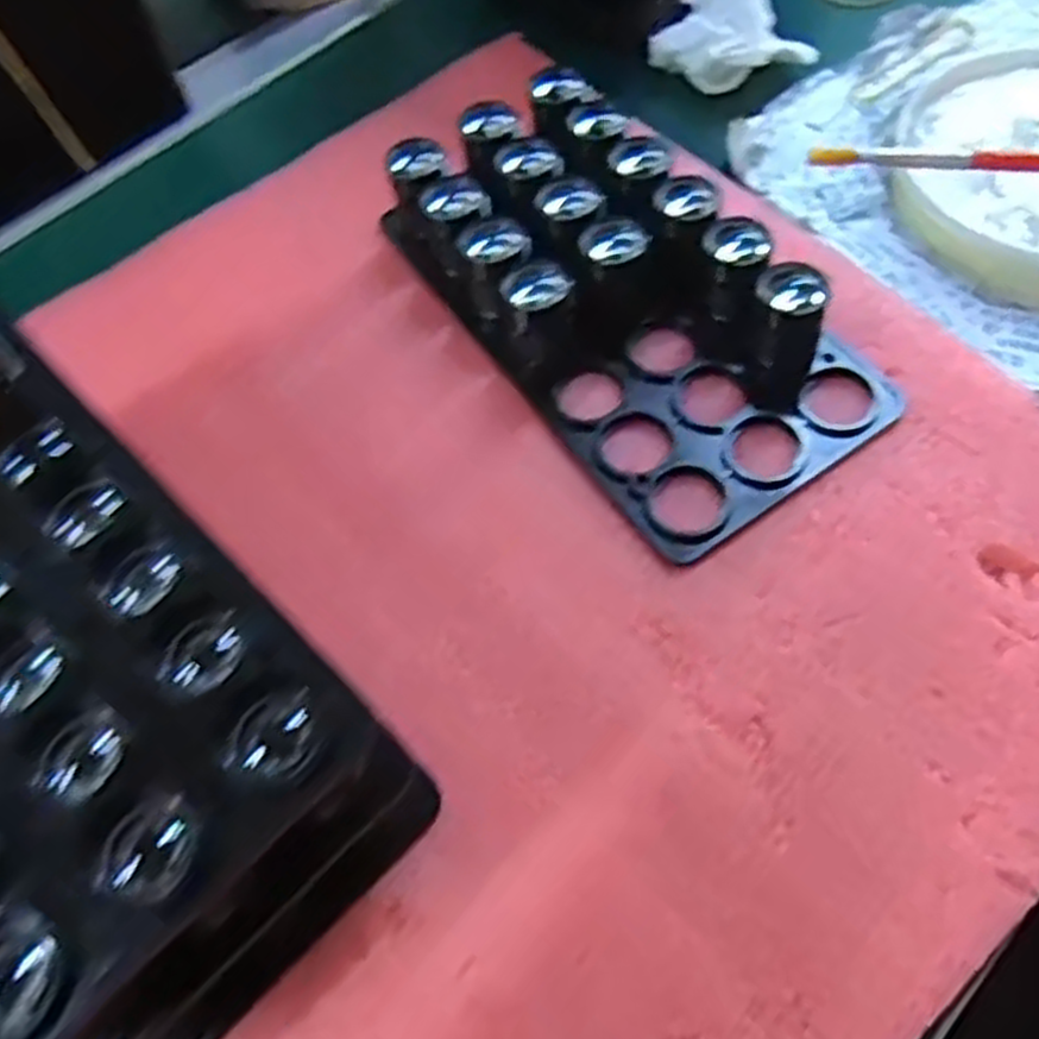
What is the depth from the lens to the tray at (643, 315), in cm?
32.2
